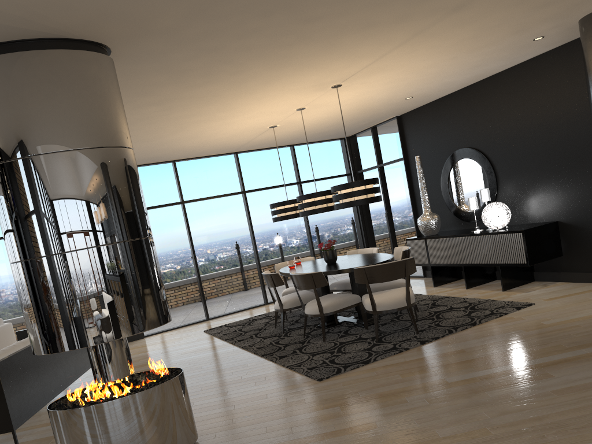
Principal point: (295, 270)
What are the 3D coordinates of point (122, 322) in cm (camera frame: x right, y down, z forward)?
(-109, 33, 320)

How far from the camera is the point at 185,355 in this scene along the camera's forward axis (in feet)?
21.1

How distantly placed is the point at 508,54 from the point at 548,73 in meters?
0.63

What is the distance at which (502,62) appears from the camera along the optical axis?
19.7 ft

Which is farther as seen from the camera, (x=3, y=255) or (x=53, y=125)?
(x=3, y=255)

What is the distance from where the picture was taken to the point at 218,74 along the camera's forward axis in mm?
4327

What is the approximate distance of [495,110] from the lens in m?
6.69

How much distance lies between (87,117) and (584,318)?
4472mm

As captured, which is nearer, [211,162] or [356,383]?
[356,383]

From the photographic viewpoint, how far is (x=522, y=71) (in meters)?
6.22

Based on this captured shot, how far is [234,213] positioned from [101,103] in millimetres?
5735

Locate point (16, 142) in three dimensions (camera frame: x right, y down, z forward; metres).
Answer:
(-1.64, -0.75, 2.99)

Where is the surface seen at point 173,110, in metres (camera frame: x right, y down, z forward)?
(-1.26, -1.64, 5.23)

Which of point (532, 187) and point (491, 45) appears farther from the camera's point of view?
point (532, 187)

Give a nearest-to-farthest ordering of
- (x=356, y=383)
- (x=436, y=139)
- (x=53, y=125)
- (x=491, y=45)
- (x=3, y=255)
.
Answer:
(x=53, y=125) < (x=356, y=383) < (x=491, y=45) < (x=436, y=139) < (x=3, y=255)

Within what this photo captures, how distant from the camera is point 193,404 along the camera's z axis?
4.46 meters

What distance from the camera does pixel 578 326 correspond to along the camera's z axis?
14.8ft

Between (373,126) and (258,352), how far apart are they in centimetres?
504

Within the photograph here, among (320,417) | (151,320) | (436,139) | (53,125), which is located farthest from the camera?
(436,139)

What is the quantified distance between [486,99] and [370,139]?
2.70m

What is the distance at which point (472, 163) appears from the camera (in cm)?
722

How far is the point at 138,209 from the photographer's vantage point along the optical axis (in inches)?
131

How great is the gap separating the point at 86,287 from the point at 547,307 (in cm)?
451
